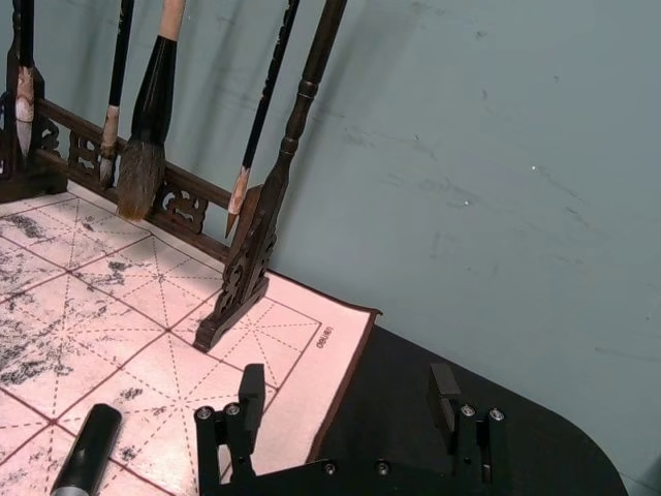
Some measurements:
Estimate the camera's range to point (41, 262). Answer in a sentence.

Point (41, 262) sits 33.1 centimetres from the camera.

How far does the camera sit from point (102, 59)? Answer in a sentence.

The distance between the lens and point (102, 59) is 42.7 centimetres.

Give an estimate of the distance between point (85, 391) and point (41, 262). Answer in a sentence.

The Euclidean distance from point (85, 391) to point (41, 262) measures 14.0 centimetres.

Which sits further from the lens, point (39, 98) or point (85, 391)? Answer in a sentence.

Of the two, point (85, 391) and point (39, 98), the farther is point (39, 98).

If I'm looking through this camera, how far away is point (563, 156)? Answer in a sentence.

Point (563, 156) appears at a camera distance of 34.0 centimetres.

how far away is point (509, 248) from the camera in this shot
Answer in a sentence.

The z-distance from the camera to point (509, 248) is 37.5 centimetres.

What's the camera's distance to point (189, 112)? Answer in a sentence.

Looking through the camera, point (189, 112) is about 42.1 centimetres away.

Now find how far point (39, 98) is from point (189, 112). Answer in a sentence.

In the real scene, point (189, 112) and point (39, 98) are separated by 12.9 centimetres, point to point.

